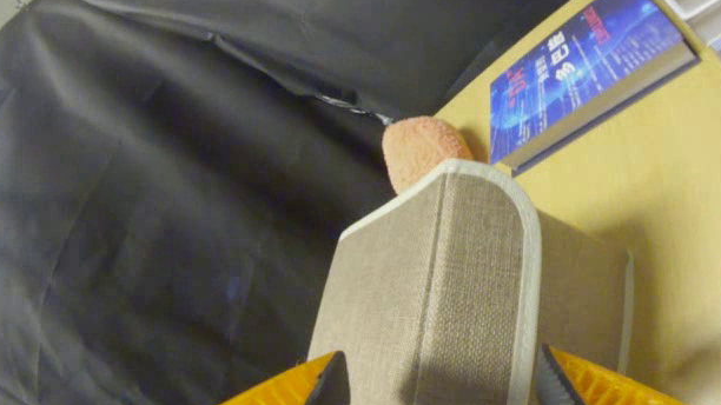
pixel (659, 240) camera range	22.7 centimeters.
pixel (191, 239) camera range	71.9 centimeters.
pixel (126, 304) camera range	62.9 centimeters.
pixel (488, 18) camera range	62.9 centimeters.
pixel (530, 258) camera range	16.9 centimeters.
